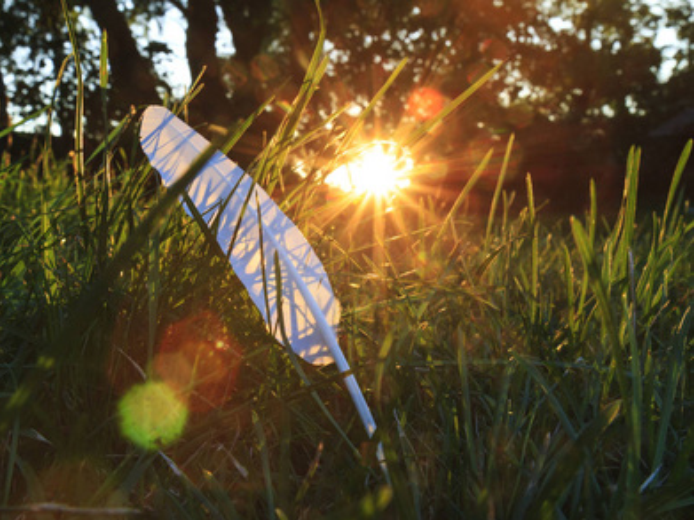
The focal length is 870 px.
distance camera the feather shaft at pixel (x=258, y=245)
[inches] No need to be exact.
12 inches
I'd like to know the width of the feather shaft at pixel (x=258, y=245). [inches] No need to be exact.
1 inch
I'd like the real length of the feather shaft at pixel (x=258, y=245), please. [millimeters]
145 millimeters
